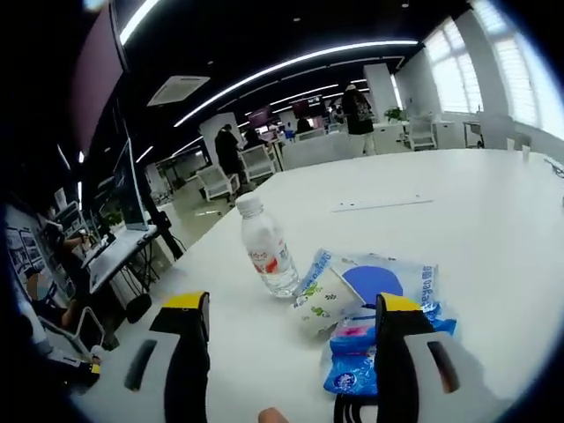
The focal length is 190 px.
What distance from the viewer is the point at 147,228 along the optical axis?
0.368 metres

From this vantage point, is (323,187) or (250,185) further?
(250,185)

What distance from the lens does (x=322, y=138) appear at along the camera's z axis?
1108mm

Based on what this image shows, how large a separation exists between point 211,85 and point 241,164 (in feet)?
7.379

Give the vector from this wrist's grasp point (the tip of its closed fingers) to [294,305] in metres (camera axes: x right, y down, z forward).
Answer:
(-0.006, 0.057, 0.083)

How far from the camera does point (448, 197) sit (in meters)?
0.372

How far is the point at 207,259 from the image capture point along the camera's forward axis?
1.555ft

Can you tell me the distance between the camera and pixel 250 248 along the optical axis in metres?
0.249

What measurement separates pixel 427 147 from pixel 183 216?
525.0 cm

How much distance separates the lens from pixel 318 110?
299.5cm

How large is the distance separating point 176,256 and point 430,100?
5.196 metres

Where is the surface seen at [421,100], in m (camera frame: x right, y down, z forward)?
(3.329, -2.917, 3.147)

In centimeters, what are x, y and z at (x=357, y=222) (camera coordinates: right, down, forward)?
(16.0, 1.9, 42.6)

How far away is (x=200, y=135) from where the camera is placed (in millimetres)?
4863

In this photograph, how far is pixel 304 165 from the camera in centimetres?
117.2

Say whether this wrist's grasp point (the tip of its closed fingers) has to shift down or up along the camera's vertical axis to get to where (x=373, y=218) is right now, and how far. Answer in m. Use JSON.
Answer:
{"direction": "up", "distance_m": 0.045}

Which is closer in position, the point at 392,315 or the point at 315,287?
the point at 392,315

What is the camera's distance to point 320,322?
0.182 m

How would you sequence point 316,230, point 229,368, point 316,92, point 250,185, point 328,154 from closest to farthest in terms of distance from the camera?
point 229,368 < point 316,230 < point 328,154 < point 250,185 < point 316,92

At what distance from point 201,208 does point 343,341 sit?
4530 millimetres

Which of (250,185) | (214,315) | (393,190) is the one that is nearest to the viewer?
(214,315)

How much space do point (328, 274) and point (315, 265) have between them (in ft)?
0.321

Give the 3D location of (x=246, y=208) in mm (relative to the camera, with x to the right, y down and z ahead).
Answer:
(-57, -8, 236)

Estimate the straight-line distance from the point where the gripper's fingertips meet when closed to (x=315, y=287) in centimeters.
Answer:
8.6

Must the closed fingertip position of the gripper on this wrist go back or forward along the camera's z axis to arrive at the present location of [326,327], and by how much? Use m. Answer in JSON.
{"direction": "forward", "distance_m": 0.058}

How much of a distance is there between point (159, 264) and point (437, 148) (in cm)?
452.3

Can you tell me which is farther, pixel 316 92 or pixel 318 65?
pixel 316 92
